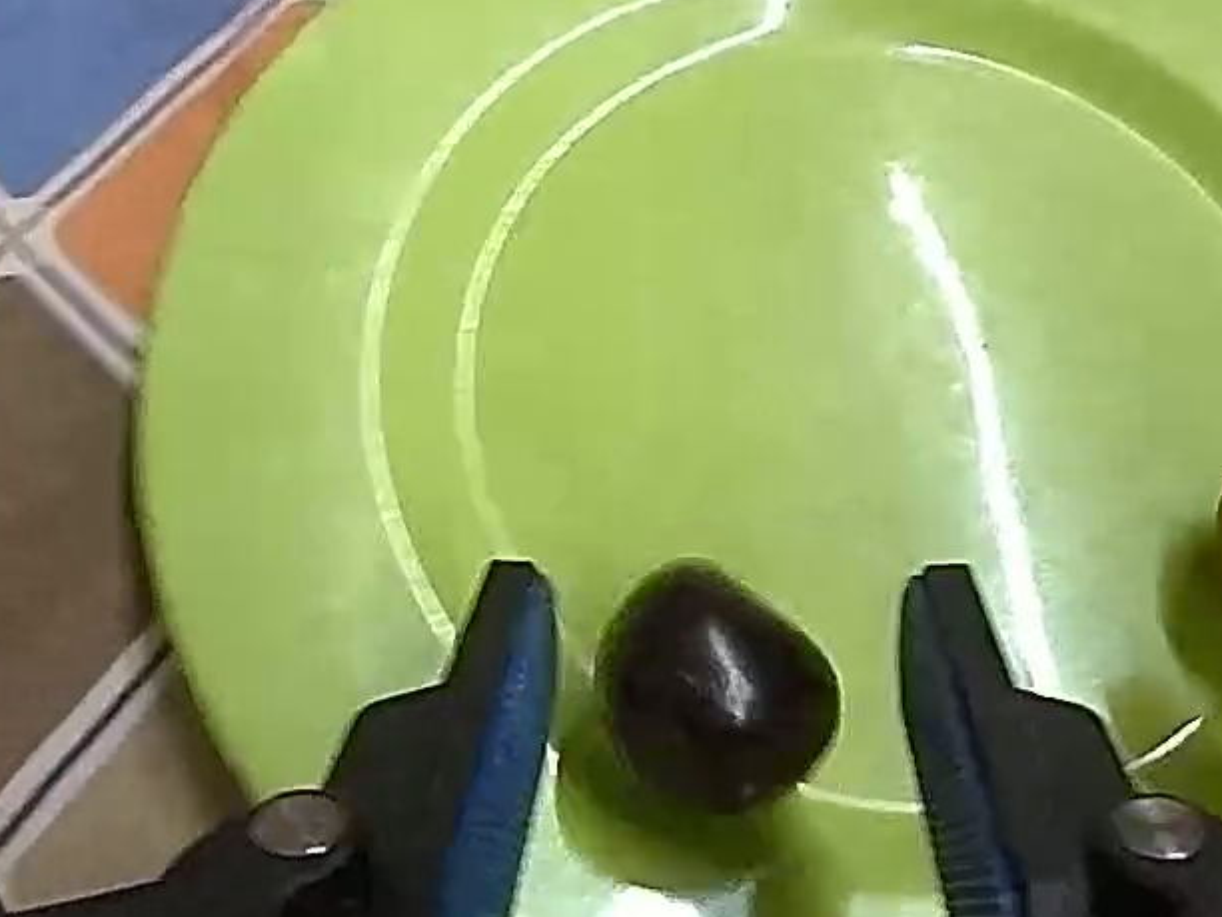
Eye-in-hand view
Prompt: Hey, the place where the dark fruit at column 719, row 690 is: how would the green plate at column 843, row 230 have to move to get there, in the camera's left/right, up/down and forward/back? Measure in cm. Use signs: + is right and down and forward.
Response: (-1.9, 5.1, -7.2)

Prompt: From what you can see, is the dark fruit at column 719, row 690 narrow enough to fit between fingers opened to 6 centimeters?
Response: yes

